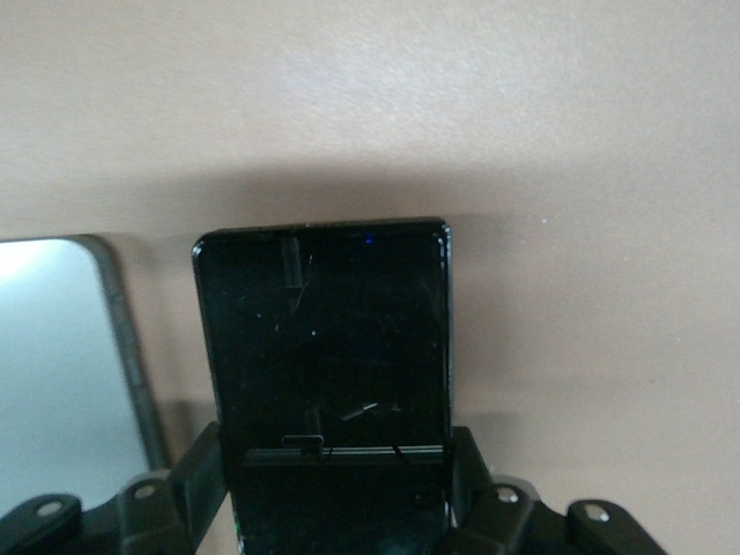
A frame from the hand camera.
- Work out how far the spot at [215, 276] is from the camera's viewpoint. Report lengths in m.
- 0.122 m
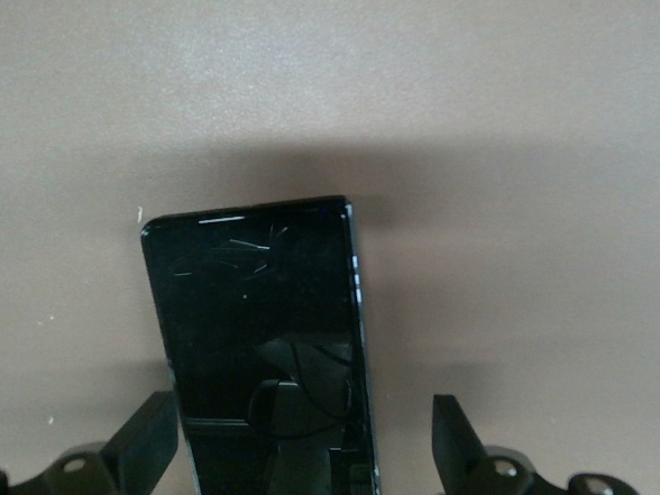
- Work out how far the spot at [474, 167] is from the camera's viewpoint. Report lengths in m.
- 0.147 m
